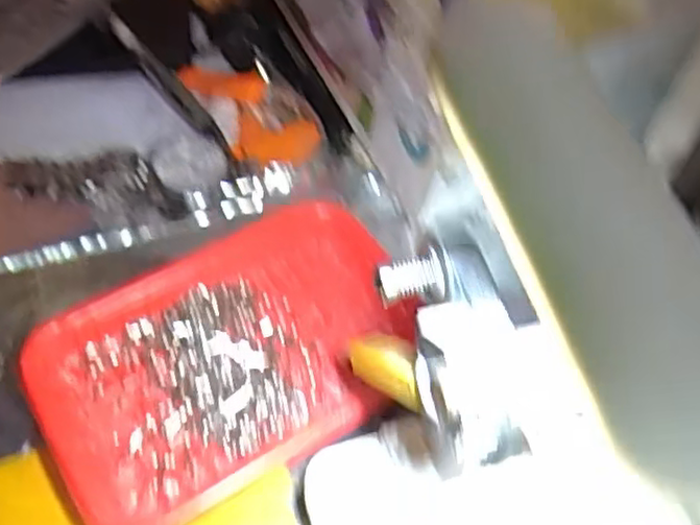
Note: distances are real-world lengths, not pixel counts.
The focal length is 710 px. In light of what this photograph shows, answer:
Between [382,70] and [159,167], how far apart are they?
5.29 inches

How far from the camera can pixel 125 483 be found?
0.960 ft

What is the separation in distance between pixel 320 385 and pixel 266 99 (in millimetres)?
199

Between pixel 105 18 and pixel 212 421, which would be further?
pixel 105 18

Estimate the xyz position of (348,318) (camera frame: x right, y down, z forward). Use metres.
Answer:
(-0.001, 0.028, 0.351)

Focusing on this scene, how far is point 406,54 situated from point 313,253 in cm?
10.8

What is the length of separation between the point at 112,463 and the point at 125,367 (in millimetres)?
45

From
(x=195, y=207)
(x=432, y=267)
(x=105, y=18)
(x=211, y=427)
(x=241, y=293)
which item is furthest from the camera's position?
(x=105, y=18)

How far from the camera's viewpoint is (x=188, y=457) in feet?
0.989

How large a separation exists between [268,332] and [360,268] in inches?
2.35

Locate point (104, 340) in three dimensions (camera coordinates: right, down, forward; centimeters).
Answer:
(-11.0, 3.5, 32.3)

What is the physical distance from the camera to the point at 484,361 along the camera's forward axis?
0.214 meters

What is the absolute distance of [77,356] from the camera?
0.319 m

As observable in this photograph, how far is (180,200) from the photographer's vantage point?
0.387m

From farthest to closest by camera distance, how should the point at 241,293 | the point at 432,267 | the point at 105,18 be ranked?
the point at 105,18 > the point at 241,293 > the point at 432,267

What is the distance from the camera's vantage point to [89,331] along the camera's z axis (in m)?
0.321

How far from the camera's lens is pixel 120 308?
0.326m

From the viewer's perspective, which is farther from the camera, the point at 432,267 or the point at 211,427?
the point at 211,427

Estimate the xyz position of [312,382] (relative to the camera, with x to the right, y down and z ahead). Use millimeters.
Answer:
(-17, 55, 328)

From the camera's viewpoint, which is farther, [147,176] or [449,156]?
[147,176]

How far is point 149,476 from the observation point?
0.295 meters

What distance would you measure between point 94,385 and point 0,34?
0.153 meters

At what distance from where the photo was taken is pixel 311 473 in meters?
0.292
